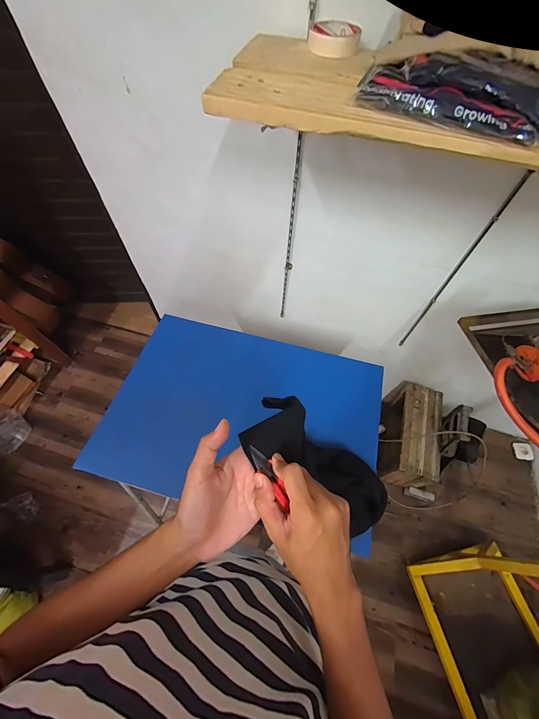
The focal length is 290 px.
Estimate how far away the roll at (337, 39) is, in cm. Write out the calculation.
Opposite edges: (307, 38), (360, 38)
Actual size ≈ 8.9 cm
Size in pixels = 360 − 307 = 53 px
Depth = focal length × actual size / size in pixels = 290 × 8.9 / 53 = 48.7 cm
